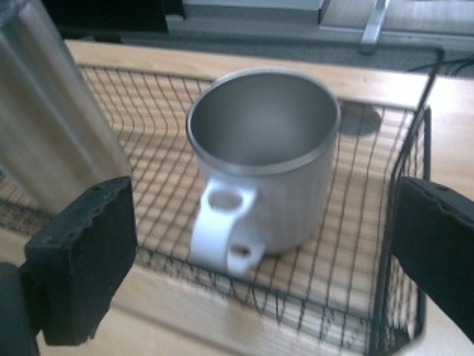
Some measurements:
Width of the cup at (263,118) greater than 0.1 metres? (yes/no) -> no
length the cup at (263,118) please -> 0.126 metres
